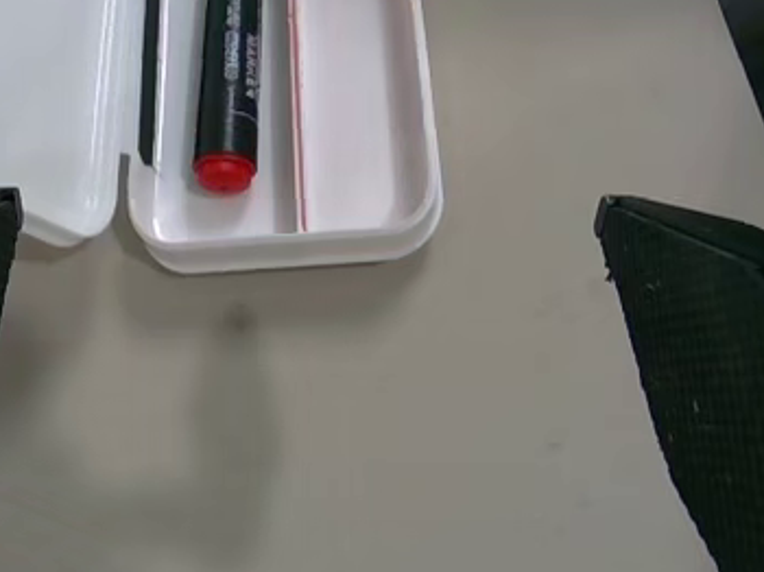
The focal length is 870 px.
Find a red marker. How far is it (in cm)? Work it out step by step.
Location: (232, 22)
Edges: (207, 25), (261, 27)
Size in pixels = sqrt((261 - 207)^2 + (27 - 25)^2) = 54 px
Actual size: about 1.7 cm
Distance from the camera = focal length * actual size / size in pixels = 870 * 1.7 / 54 = 27.4 cm
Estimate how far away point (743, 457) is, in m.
0.074
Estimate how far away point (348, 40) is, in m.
0.274
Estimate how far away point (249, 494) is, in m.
0.222
